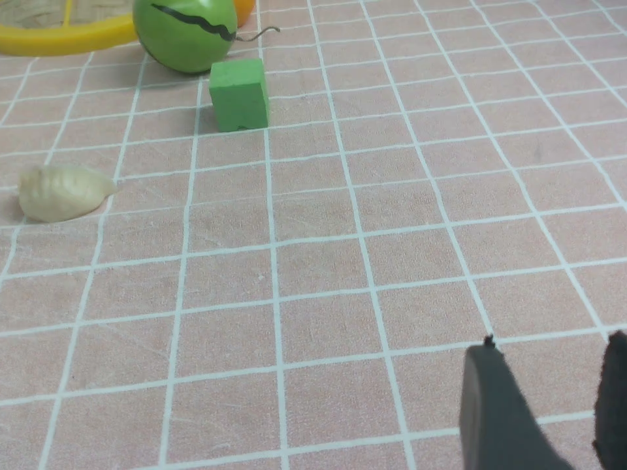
Q1. What's the z-distance of the surface at column 484, row 213 from the camera? Report lengths in centimetres. Answer in JSON.
A1. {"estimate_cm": 33.2}

Q2. Which one is less deep in the scene, the surface at column 622, row 145 or the surface at column 303, row 316? Answer in JSON.
A2. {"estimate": "surface at column 303, row 316"}

Q3. Say the depth of the surface at column 91, row 221. Report lengths in centimetres. Answer in JSON.
A3. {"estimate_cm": 35.0}

Q4. Say the depth of the surface at column 21, row 438. Report lengths in centimetres. Answer in JSON.
A4. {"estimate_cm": 24.8}

Q5. If you measured straight from the surface at column 29, row 356 to the surface at column 101, row 385 with a ruler, what would you get? Report lengths in centimetres. Answer in JSON.
A5. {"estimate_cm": 4.3}

Q6. In this picture, how far from the camera is the surface at column 101, row 385? Report lengths in centimetres. Answer in JSON.
A6. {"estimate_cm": 26.5}

Q7. what depth is the surface at column 29, row 356 at
Report lengths in centimetres. Answer in JSON.
A7. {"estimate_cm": 28.0}

